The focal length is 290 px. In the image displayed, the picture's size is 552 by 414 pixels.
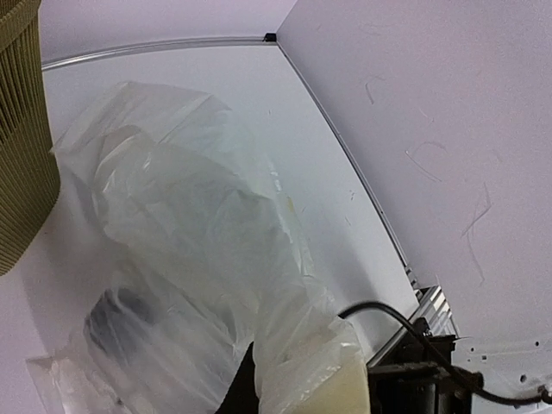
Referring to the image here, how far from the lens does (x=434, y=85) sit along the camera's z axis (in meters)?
0.450

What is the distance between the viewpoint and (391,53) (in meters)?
0.492

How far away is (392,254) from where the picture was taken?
575mm

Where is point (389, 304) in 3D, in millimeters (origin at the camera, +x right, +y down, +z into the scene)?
(239, 202, 520)

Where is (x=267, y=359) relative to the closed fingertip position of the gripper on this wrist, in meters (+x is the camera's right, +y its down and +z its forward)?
(0.000, -0.007, -0.016)

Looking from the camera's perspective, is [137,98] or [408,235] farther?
[408,235]

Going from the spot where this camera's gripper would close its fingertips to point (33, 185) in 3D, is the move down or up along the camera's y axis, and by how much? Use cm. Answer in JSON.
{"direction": "up", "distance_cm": 7.1}

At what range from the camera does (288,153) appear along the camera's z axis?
54.4 cm

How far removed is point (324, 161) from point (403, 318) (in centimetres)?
35.9

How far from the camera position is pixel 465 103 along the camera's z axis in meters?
0.415

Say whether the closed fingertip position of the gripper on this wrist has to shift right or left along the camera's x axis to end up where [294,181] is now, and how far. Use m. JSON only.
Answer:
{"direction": "right", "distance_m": 0.048}

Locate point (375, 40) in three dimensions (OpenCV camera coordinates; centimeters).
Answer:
(21.8, -32.5, 50.5)

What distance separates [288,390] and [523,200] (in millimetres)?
544

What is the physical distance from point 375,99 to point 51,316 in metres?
0.670

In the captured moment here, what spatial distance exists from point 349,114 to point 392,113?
0.109m

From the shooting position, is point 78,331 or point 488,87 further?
point 488,87

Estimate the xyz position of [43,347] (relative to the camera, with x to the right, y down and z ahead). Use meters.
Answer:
(-0.278, 0.180, 0.258)

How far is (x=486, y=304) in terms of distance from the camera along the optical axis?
0.473 metres

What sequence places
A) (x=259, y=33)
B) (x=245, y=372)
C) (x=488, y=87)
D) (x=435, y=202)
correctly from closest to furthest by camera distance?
(x=245, y=372), (x=488, y=87), (x=435, y=202), (x=259, y=33)

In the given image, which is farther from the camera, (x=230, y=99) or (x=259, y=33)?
(x=259, y=33)

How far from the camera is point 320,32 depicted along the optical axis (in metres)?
0.599

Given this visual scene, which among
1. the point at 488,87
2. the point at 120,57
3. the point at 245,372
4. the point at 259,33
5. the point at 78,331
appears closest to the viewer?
the point at 245,372

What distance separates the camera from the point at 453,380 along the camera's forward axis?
5.43 inches

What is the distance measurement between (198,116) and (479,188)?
52.0 centimetres

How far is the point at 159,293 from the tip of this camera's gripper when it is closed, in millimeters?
279

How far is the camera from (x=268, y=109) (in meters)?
0.567

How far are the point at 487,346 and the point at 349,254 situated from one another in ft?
0.972
